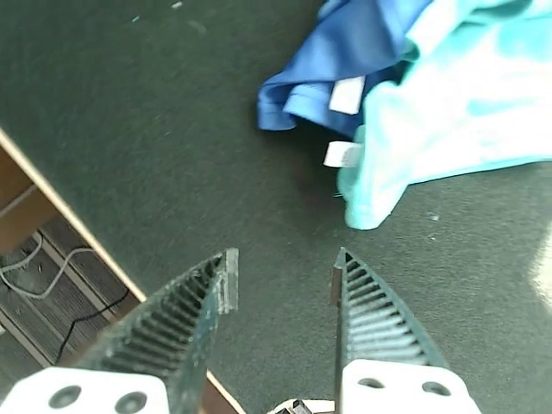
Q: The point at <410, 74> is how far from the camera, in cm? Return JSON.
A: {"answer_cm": 16.5}
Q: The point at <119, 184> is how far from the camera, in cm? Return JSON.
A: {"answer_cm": 24.9}
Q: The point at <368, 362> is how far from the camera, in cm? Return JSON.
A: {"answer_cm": 8.0}
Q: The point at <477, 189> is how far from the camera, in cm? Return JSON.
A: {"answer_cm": 22.6}
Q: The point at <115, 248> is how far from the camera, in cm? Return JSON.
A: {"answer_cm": 25.8}
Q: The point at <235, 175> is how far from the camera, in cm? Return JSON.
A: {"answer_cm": 24.0}
